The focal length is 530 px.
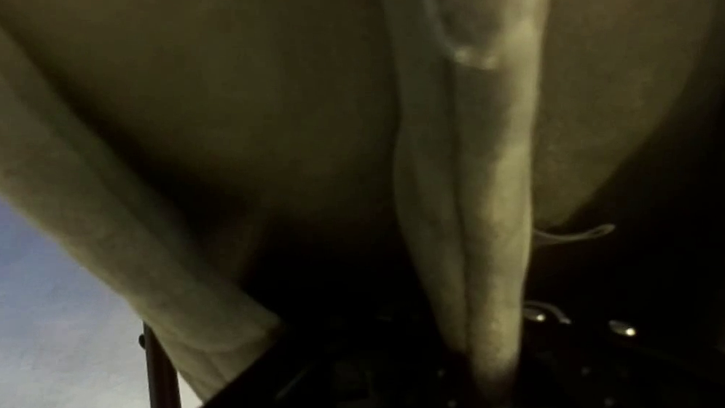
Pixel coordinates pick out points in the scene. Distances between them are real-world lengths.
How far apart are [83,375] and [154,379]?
427mm

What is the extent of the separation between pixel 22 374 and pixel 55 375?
0.120 ft

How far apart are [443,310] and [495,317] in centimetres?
1.0

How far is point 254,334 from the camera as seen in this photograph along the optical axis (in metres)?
0.12

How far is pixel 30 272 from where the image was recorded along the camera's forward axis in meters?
0.63

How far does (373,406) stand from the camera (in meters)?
0.12

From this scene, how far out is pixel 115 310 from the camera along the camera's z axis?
70.9cm

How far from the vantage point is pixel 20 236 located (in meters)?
0.64

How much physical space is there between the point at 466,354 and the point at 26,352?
2.031 feet

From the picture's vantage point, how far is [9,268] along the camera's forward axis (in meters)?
0.61

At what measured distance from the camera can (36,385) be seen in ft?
1.85

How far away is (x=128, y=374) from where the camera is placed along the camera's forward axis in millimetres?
671

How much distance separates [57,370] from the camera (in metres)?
0.59

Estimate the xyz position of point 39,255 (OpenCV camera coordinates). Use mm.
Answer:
(-396, 63, 654)

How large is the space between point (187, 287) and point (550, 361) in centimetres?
7.6

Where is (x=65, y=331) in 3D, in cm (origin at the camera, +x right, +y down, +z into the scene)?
(-35.2, 15.2, 62.7)

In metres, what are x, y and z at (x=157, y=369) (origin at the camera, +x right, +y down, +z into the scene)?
(-0.104, 0.084, 0.269)

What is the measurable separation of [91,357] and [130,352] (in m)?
0.06
